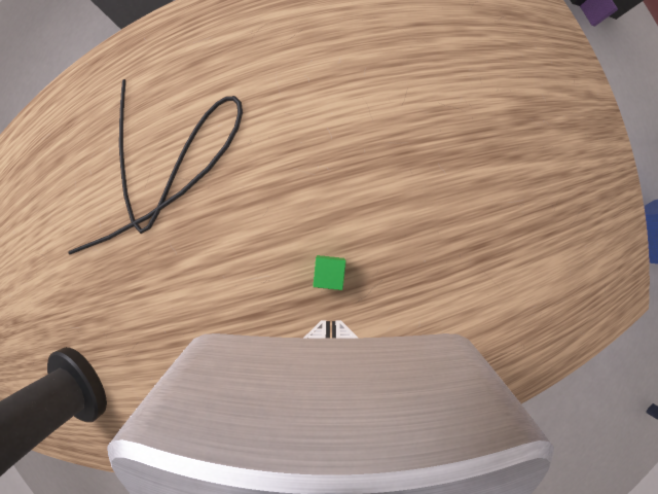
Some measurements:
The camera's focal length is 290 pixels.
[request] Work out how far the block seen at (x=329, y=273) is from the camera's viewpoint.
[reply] 7.6 inches.
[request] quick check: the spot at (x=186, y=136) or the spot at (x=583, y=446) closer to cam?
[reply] The spot at (x=186, y=136).
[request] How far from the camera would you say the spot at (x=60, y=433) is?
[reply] 8.8 inches.
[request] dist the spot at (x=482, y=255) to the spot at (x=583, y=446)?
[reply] 95.9 inches.
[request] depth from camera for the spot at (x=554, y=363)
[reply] 8.7 inches.
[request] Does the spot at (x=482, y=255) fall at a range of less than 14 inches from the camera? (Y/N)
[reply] Y.
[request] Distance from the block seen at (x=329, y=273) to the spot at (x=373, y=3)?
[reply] 9.8 inches.
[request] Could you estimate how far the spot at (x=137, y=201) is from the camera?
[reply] 8.3 inches.
